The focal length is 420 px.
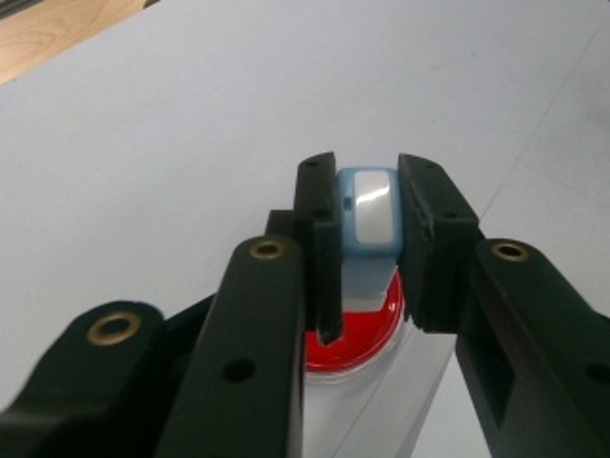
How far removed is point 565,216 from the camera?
23.2cm

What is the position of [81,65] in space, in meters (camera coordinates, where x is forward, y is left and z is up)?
(0.287, 0.149, 0.109)

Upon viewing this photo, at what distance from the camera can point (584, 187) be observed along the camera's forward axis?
0.243 m

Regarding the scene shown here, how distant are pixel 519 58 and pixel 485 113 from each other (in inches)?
3.05

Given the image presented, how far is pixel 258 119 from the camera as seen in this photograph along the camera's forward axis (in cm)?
26.7

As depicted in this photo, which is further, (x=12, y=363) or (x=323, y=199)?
(x=12, y=363)

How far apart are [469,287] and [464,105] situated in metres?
0.235

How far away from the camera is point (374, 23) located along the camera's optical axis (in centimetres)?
32.7

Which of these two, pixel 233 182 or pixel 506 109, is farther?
pixel 506 109

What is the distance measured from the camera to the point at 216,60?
0.971 feet

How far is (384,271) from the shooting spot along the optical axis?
0.107 metres

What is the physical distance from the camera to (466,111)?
27.7cm

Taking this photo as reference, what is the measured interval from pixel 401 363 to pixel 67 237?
0.177 metres

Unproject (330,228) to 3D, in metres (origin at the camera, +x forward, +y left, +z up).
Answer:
(0.087, -0.006, 0.000)

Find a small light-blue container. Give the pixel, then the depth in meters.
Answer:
(368, 212), 0.103 meters

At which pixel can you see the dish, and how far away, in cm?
(363,334), 18.1 cm

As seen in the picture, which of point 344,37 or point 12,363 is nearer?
point 12,363

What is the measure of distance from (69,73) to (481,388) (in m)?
0.309

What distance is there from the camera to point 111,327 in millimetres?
66
